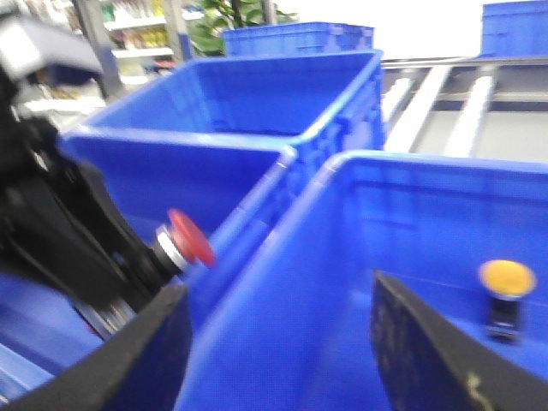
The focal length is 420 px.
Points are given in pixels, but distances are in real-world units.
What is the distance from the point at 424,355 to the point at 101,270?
0.187m

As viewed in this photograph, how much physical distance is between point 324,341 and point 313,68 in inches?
19.56

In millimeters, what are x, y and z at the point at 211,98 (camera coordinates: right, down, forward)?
(-131, -211, 919)

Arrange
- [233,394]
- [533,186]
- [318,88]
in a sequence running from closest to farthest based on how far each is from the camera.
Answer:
[233,394] < [533,186] < [318,88]

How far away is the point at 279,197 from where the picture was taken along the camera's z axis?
44.3cm

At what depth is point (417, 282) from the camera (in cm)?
48.1

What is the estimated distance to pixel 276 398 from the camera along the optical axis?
1.154ft

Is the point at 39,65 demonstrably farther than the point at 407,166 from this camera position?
No

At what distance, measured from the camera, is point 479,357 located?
75mm

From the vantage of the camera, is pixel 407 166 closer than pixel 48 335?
Yes

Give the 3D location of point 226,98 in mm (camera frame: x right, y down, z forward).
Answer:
(-95, -206, 897)

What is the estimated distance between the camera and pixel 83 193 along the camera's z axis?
0.859ft

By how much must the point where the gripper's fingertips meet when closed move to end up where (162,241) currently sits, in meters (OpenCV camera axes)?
(-0.065, -0.006, 0.123)

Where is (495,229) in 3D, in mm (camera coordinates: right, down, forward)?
(209, 32, 398)

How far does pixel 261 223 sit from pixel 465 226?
0.198m

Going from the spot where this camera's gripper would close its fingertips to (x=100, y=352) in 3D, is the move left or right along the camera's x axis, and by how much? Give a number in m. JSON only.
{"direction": "left", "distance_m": 0.035}

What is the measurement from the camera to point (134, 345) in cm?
8.4

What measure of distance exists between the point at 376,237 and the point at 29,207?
35.9 cm

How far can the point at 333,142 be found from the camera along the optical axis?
552mm

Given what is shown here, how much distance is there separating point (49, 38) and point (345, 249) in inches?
13.38

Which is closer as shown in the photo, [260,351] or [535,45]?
[260,351]

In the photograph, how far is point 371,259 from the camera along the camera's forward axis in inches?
19.72

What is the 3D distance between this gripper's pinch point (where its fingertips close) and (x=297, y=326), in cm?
27.3

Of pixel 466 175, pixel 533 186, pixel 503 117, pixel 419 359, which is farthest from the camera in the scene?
pixel 503 117

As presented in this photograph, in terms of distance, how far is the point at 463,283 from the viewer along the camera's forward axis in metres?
0.456

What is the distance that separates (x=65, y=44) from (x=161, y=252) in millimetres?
122

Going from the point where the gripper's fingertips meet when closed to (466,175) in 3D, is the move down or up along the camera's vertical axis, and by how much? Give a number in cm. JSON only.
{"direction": "up", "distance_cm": 5.0}
